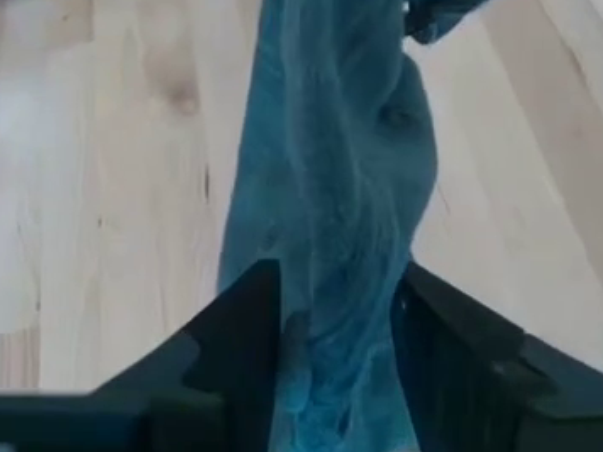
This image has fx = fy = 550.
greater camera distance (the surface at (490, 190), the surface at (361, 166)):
surface at (490, 190)
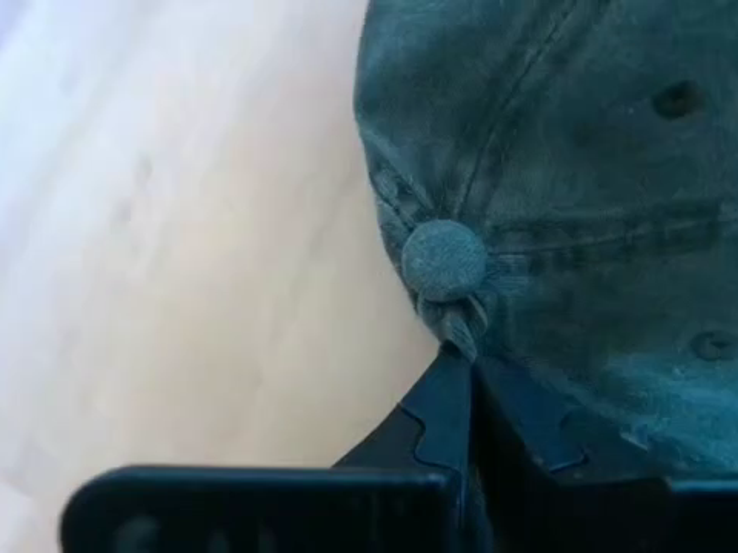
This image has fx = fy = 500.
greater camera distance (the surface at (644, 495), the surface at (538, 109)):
surface at (538, 109)
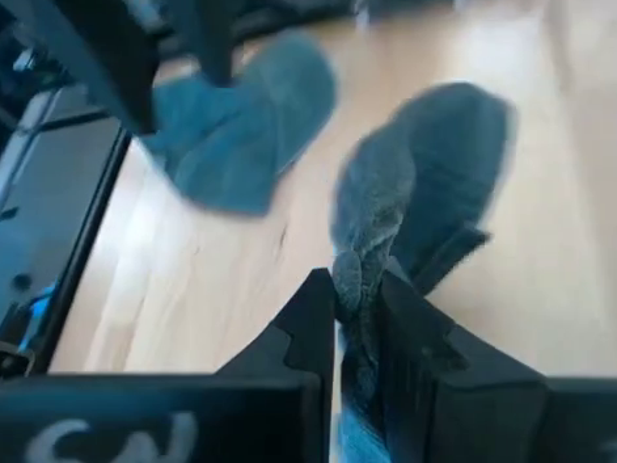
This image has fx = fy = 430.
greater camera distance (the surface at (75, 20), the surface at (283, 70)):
surface at (283, 70)
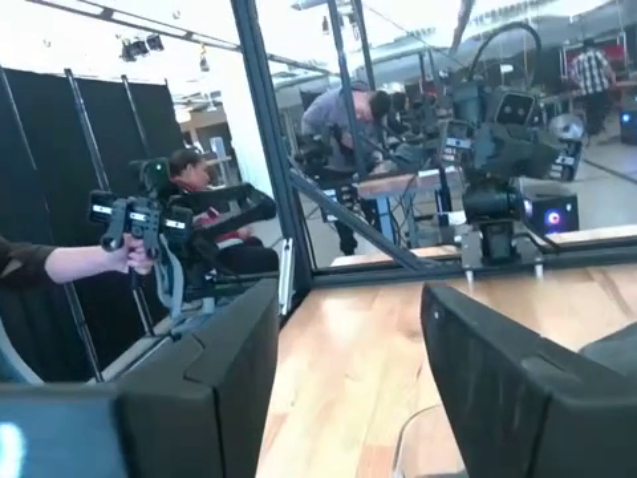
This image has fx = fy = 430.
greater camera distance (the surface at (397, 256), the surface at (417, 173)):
surface at (417, 173)
